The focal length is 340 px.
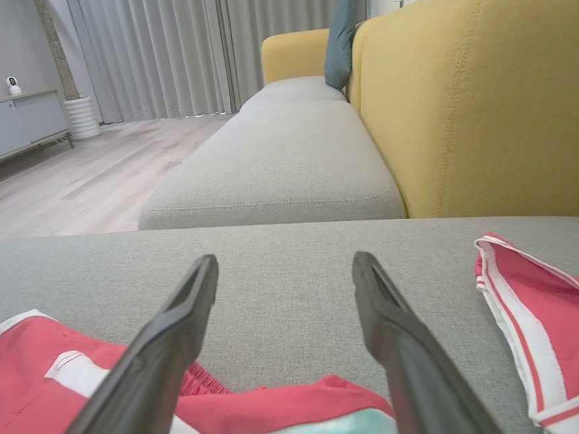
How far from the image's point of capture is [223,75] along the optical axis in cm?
368.8

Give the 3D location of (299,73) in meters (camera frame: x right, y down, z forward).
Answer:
(0.081, -1.136, 2.737)

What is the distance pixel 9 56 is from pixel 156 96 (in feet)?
4.552

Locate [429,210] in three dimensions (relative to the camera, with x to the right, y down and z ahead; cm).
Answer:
(25.6, -1.1, 61.8)

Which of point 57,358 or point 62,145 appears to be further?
point 62,145

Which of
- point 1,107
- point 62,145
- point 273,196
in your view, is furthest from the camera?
point 62,145

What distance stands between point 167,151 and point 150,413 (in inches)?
105.44

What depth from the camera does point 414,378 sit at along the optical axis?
0.067m

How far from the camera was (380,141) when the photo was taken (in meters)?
0.949

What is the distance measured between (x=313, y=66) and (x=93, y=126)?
2249 millimetres

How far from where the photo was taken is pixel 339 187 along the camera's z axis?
0.678 m

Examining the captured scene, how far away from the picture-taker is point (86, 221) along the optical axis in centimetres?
151.6

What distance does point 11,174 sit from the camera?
2419mm

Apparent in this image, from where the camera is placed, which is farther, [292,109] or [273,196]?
[292,109]

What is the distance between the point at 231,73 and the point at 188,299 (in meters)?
3.991

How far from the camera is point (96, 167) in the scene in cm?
233.1

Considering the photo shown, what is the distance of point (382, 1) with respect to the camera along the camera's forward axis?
2449 mm

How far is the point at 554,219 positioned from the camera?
473 mm

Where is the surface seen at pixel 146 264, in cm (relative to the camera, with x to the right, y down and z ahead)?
(-18.1, 6.0, 41.5)

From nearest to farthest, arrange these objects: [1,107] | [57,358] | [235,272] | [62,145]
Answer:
[57,358]
[235,272]
[1,107]
[62,145]

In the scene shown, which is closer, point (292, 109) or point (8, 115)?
point (292, 109)

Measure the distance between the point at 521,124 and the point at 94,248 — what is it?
0.656 metres

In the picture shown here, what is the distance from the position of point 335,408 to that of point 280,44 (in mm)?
2932
